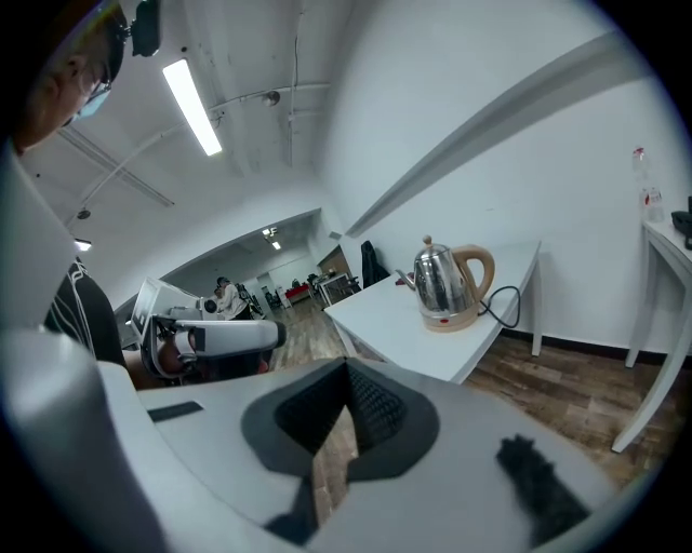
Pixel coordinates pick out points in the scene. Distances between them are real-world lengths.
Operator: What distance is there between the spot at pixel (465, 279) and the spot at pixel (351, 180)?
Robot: around 2.01 m
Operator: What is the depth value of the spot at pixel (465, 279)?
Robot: around 0.34 m
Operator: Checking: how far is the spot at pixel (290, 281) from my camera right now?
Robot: around 5.74 m
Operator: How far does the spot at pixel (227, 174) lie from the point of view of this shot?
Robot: around 2.46 m
